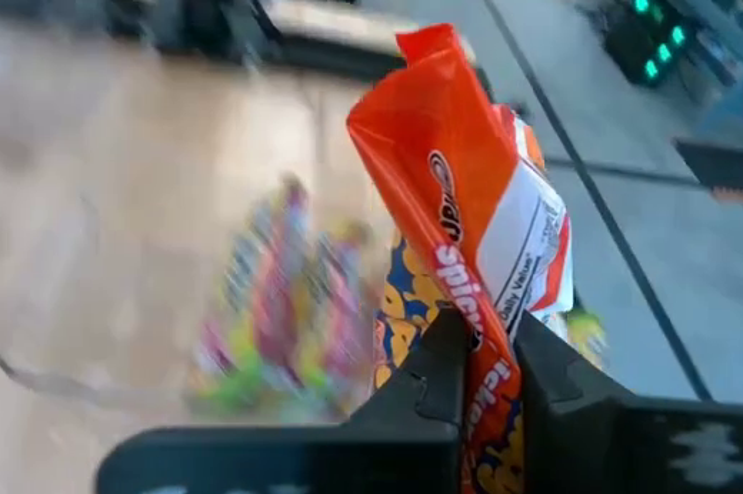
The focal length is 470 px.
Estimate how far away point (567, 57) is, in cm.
301.4
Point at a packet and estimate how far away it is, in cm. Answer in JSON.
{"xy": [473, 204], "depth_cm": 9.1}
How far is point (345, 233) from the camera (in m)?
0.45
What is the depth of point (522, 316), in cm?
9.2
